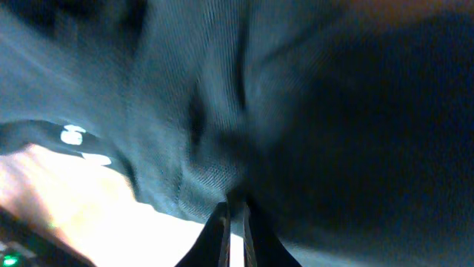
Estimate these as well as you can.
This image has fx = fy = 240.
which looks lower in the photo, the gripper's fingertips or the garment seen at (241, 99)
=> the gripper's fingertips
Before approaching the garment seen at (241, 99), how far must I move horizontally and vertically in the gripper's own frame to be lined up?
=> 0.3 cm right, 4.3 cm up
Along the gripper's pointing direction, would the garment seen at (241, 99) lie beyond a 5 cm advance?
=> no
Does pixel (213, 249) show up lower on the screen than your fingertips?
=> yes
